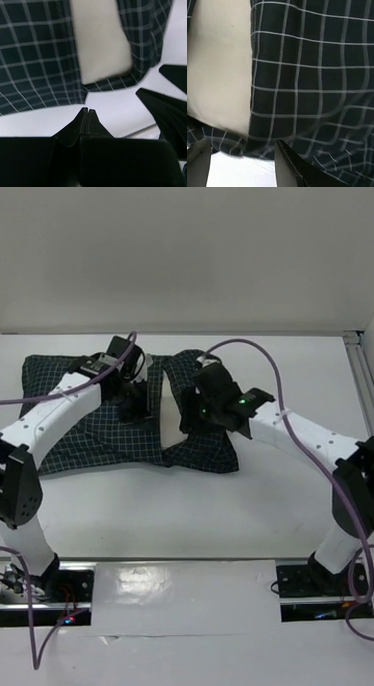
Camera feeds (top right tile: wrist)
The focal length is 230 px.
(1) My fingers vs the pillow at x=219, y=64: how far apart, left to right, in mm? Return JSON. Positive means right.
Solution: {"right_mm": -19}
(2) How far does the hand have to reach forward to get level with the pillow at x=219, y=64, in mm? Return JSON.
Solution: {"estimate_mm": 66}
